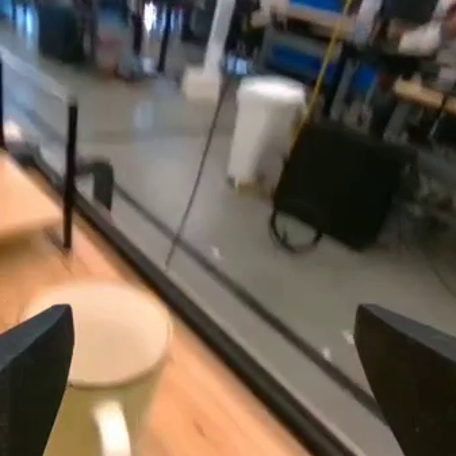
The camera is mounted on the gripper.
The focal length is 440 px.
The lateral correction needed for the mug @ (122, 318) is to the left.
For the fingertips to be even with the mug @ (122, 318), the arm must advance 14.5 centimeters.
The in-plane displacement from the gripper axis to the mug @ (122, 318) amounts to 4.5 centimeters left and 8.4 centimeters down.
